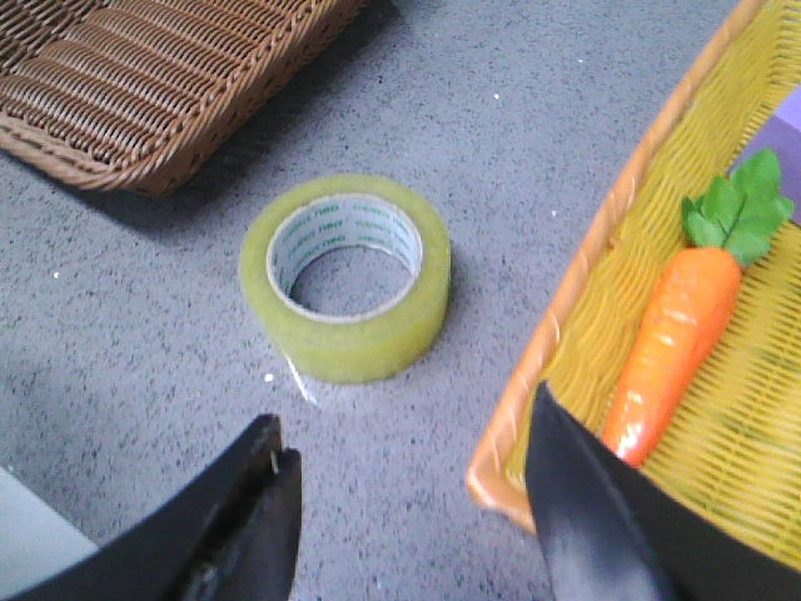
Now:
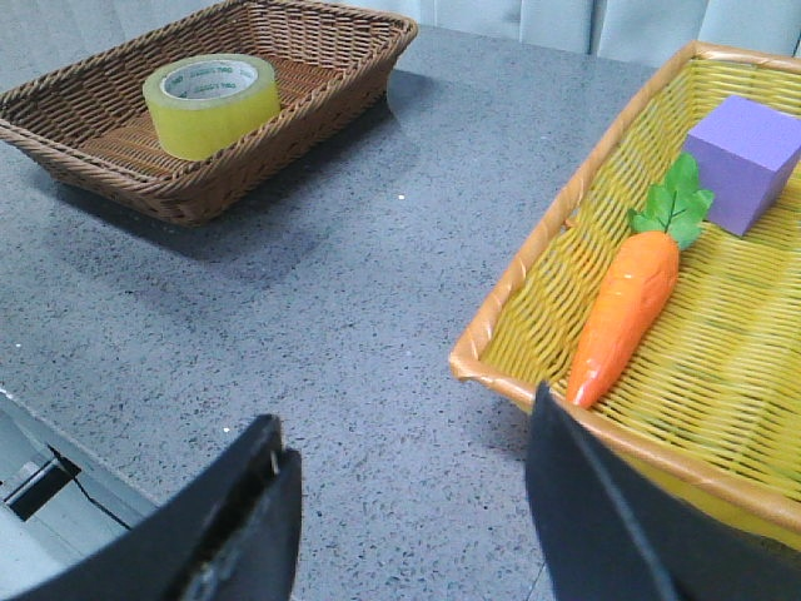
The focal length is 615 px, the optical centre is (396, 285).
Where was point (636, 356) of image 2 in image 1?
[677, 406]
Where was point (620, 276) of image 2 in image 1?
[668, 313]
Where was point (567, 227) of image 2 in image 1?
[610, 247]
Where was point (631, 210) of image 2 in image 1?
[686, 201]
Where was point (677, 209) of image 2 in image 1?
[745, 215]
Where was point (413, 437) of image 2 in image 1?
[420, 504]
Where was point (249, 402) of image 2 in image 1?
hidden
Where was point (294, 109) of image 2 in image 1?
[271, 47]
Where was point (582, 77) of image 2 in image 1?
out of view
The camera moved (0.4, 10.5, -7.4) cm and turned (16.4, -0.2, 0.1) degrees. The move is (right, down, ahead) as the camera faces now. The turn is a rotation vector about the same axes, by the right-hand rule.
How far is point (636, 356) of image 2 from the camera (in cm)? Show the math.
Same point in image 1: (677, 406)
Lens distortion: small
Corrected for the turn = (677, 406) rotated by (-16.4, 0.2, -0.1) degrees = (710, 605)
Disparity in y = 605 - 356 = 249 px
Pixels from centre = 605 - 285 = 320 px
Depth = (focal length × move down - pixels from centre × move ahead) / disparity = (615 × 10.5 - 320 × (-7.4)) / 249 = (6457.5 - (-2368)) / 249 = 8825.5 / 249 = 35.4 cm
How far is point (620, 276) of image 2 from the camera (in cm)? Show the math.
Same point in image 1: (668, 313)
Lens distortion: small
Corrected for the turn = (668, 313) rotated by (-16.4, 0.2, -0.1) degrees = (686, 497)
Disparity in y = 497 - 276 = 221 px
Pixels from centre = 497 - 285 = 212 px
Depth = (focal length × move down - pixels from centre × move ahead) / disparity = (615 × 10.5 - 212 × (-7.4)) / 221 = (6457.5 - (-1568.8)) / 221 = 8026.3 / 221 = 36.3 cm
